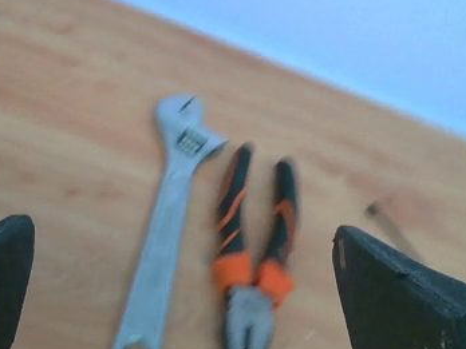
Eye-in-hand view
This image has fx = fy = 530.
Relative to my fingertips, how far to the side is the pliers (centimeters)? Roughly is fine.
4 to the right
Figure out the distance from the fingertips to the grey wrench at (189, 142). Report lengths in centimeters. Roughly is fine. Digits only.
27
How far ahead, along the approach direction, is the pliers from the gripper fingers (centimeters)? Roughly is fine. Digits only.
7
